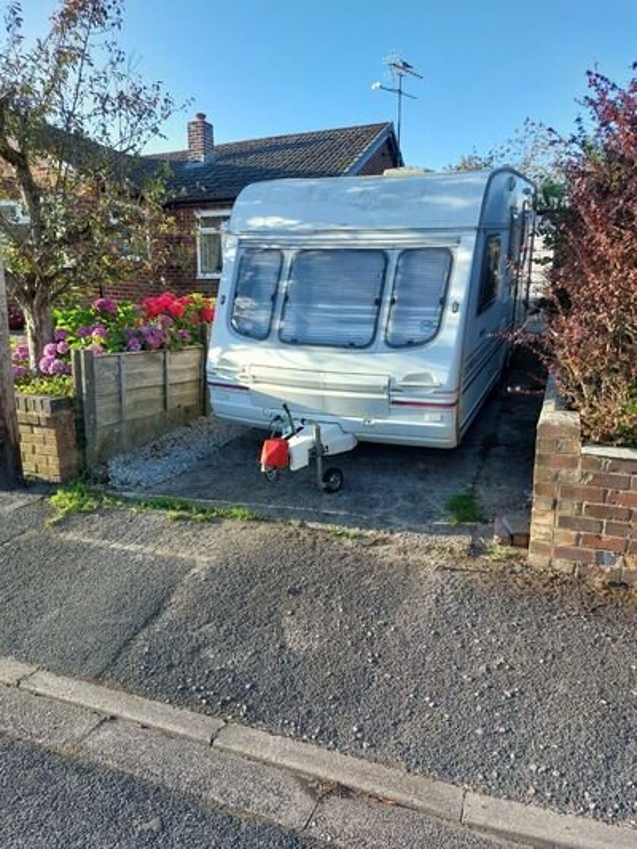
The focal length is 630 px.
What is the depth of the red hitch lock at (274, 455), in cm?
467.2
